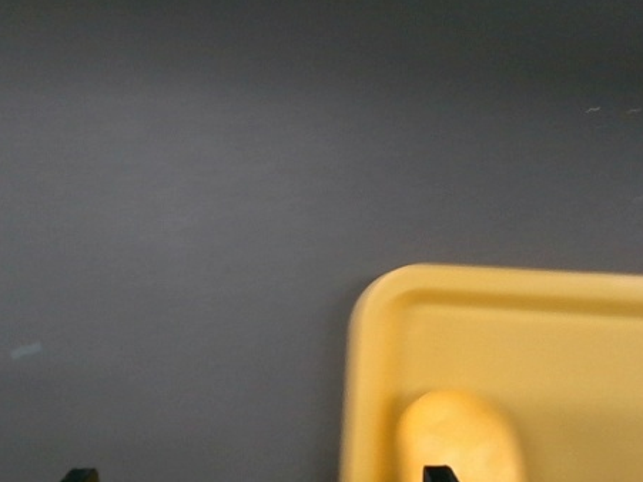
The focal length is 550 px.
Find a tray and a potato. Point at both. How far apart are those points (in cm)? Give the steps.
Tray: at (638, 361), depth ≈ 32.9 cm
Potato: at (465, 439), depth ≈ 30.5 cm
Difference in the image plane ≈ 11.8 cm
Depth difference = 32.9 - 30.5 = 2.4 cm
Distance = √(difference in the image plane² + depth difference²) = √(11.8² + 2.4²) = 12.0 cm
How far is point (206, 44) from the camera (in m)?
0.367
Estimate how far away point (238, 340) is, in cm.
36.7
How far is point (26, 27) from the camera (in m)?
0.384
